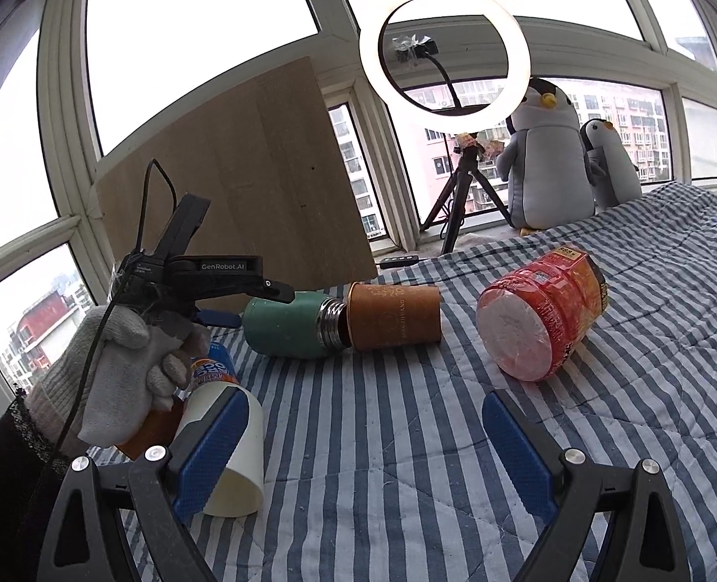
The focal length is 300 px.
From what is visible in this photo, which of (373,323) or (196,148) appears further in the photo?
(196,148)

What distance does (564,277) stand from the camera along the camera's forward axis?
0.623 feet

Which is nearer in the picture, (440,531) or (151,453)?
(151,453)

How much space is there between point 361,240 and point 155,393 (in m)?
0.383

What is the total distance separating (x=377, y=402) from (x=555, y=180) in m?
0.478

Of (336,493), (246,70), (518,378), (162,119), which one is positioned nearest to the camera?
(336,493)

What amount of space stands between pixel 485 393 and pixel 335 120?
1.760 ft

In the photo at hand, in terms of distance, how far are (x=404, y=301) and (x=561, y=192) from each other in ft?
1.297

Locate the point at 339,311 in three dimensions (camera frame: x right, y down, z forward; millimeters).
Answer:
(-19, 21, 308)

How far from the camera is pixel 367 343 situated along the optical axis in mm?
292

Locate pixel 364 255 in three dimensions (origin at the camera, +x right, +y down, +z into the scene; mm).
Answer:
(10, -59, 506)

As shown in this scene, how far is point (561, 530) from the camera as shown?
0.120 ft

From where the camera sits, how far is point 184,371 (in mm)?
218

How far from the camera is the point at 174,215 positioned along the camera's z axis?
22.9 cm

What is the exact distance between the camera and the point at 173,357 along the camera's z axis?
21.4 cm

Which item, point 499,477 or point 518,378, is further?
point 518,378

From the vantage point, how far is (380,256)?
596 mm

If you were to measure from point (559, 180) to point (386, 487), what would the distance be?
1.755ft

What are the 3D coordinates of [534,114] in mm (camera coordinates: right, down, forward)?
(306, -316, 405)

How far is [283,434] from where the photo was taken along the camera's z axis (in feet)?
0.806

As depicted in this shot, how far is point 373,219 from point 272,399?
428 mm

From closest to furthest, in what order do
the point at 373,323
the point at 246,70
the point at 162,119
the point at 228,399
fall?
the point at 228,399, the point at 373,323, the point at 246,70, the point at 162,119

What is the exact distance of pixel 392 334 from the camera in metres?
0.283
